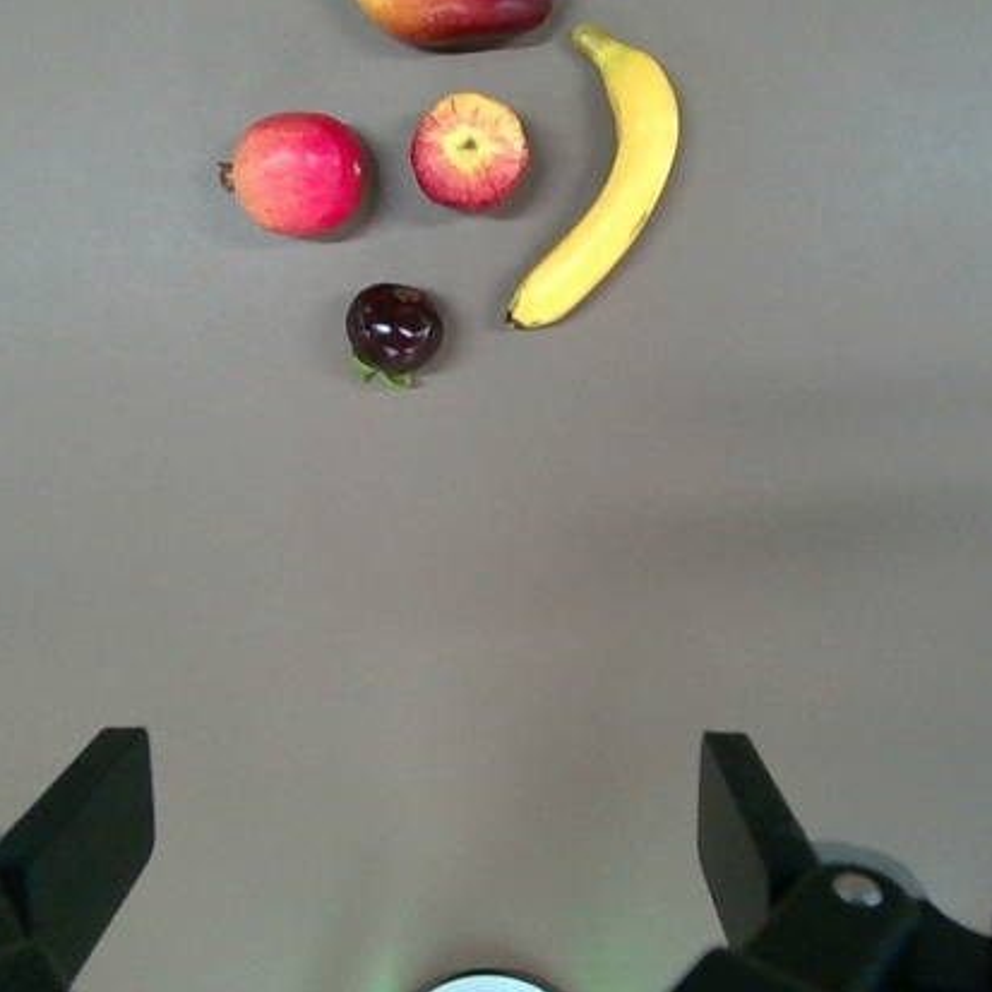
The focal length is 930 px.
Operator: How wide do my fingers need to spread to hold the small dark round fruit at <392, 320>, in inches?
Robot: around 2.3 in
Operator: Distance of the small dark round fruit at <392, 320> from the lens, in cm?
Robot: around 57.3 cm
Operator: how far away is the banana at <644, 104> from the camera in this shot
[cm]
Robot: around 56.3 cm
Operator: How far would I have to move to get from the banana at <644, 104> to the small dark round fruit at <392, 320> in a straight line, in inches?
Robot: around 7.9 in
